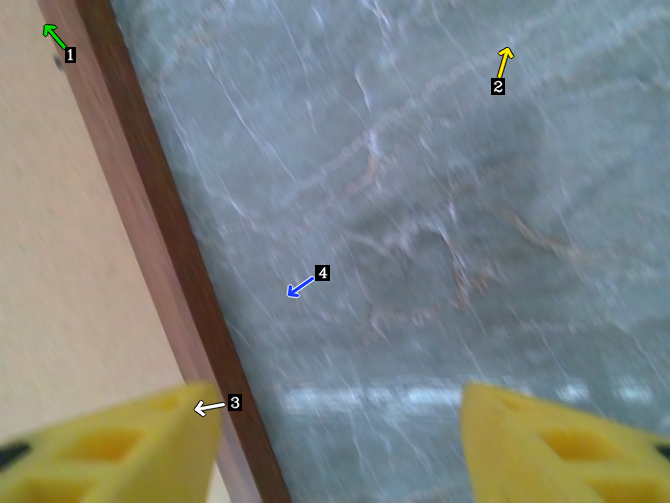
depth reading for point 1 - 15.2 cm
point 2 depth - 10.8 cm
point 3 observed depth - 7.9 cm
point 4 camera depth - 14.6 cm
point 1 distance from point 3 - 15.8 cm
